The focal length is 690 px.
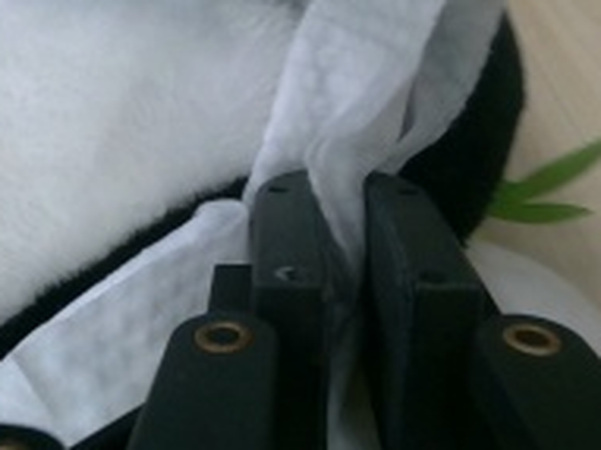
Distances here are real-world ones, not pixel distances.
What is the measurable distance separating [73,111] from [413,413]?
3.98 inches

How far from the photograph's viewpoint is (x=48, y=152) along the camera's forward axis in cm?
14.6

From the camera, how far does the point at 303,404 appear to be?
0.254ft

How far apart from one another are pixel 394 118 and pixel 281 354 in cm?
4.5

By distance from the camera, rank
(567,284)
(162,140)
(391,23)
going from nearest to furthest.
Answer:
(391,23) < (162,140) < (567,284)

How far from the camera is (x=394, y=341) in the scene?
0.262ft

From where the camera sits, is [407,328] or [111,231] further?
[111,231]

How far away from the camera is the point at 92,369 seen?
4.33 inches

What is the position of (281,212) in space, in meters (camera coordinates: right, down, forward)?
(-0.003, -0.002, 0.091)

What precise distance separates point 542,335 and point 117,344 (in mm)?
67

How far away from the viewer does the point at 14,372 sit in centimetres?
11.2

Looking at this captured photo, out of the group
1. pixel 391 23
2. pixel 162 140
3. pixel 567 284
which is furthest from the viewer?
pixel 567 284

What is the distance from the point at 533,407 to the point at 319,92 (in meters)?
0.06

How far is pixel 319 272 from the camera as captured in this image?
0.08m

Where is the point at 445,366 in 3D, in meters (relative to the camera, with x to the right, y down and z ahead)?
(0.016, 0.015, 0.076)

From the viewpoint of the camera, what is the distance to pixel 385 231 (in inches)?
3.44

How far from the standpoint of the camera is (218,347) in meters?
0.07

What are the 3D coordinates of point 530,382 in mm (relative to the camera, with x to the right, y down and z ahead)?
(21, 14, 64)

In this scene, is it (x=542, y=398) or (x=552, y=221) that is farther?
(x=552, y=221)

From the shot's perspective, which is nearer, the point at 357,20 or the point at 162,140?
the point at 357,20

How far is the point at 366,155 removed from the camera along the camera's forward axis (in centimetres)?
10.7

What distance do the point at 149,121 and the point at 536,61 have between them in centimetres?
15.6
